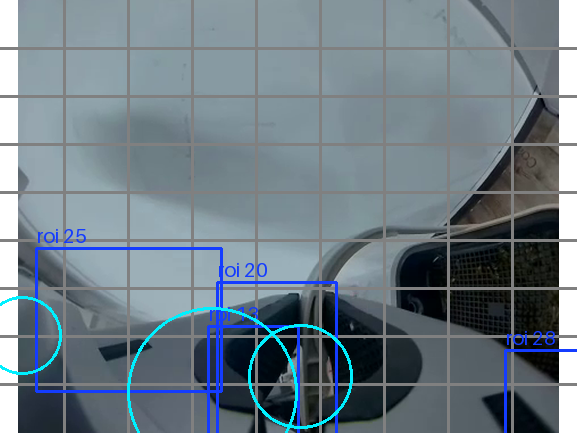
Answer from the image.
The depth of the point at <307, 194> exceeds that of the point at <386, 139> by 8.3 cm.
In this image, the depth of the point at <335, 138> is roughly 26.0 cm.
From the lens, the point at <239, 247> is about 45.5 cm away.
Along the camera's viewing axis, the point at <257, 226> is 40.2 cm out.
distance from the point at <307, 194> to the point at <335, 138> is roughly 12.7 cm
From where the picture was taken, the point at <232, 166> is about 28.3 cm away.
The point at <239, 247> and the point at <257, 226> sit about 9.9 cm from each other.
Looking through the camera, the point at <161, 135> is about 22.7 cm away.
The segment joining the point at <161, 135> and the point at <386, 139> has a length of 37.7 cm.
